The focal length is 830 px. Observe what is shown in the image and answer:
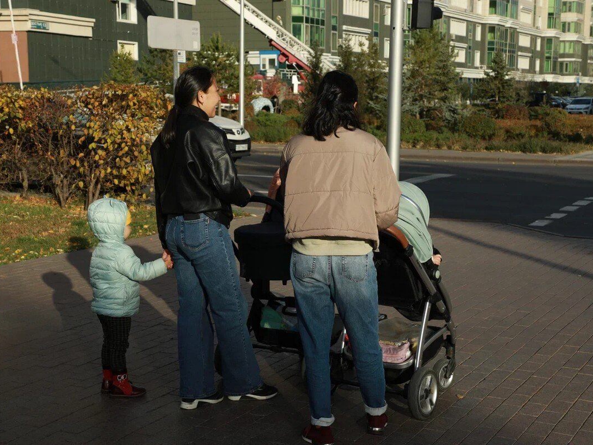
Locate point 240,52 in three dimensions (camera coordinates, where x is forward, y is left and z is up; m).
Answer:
(31.94, 2.16, 6.54)

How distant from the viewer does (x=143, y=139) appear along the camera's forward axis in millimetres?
11942

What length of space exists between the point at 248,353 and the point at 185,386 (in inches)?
16.1

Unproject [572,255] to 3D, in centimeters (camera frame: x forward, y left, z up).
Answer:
(982, -326, -39)

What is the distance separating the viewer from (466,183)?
60.6ft

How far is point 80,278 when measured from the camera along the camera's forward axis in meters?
8.33

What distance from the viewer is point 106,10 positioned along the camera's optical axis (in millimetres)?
48382

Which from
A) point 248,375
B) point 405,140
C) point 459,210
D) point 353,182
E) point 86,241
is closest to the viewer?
point 353,182

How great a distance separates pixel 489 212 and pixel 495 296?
21.1 ft

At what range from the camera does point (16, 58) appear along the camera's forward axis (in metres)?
41.4

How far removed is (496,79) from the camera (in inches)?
1684

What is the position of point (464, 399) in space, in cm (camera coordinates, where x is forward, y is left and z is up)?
(501, -101, -106)

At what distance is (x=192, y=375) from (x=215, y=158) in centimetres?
127

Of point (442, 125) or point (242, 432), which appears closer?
point (242, 432)

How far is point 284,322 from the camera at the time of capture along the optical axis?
194 inches

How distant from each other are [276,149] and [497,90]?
715 inches

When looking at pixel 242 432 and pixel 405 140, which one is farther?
pixel 405 140

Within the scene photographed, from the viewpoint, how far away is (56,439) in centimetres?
436

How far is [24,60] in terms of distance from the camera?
138ft

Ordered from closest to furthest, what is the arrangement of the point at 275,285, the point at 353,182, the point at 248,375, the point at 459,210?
the point at 353,182 < the point at 248,375 < the point at 275,285 < the point at 459,210

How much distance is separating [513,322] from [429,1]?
18.6ft

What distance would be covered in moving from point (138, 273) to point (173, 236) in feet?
1.26

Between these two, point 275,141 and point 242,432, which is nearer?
point 242,432
